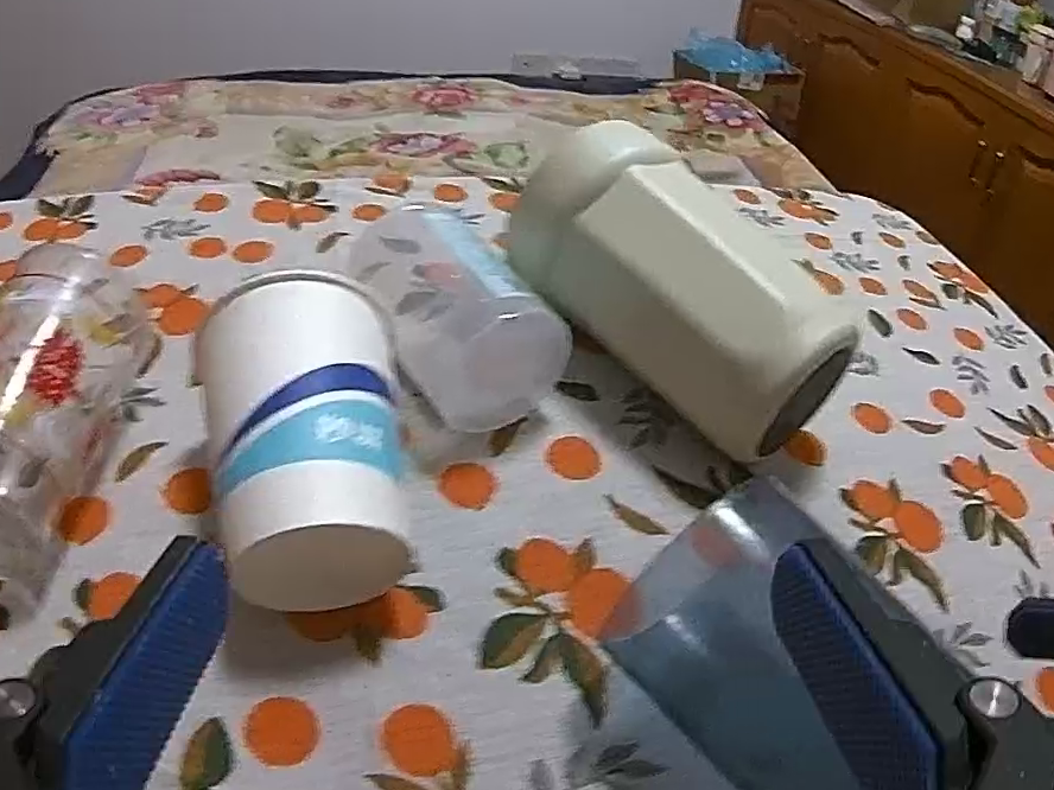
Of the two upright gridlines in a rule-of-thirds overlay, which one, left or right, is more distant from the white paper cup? right
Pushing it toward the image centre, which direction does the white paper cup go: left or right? right
